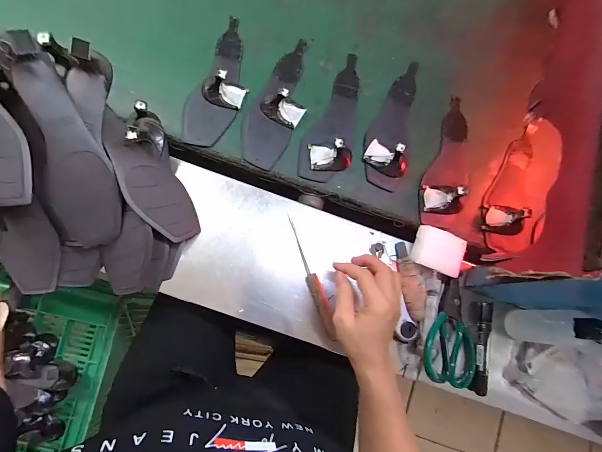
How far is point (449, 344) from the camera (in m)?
0.430
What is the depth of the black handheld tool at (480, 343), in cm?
44.9
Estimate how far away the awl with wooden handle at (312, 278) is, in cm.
45.0
